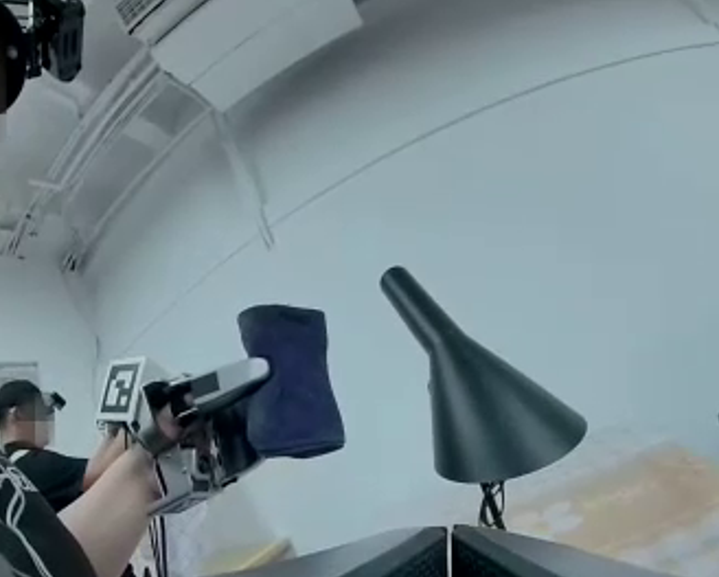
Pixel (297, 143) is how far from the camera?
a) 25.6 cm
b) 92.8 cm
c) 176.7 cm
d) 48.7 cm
c
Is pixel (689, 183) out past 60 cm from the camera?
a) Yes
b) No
a
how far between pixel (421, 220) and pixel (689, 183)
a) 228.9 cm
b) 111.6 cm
b
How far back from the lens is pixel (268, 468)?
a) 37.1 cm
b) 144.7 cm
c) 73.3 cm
b
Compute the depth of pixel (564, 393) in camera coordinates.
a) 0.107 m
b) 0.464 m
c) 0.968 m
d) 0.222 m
c
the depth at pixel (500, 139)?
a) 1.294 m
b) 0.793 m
a
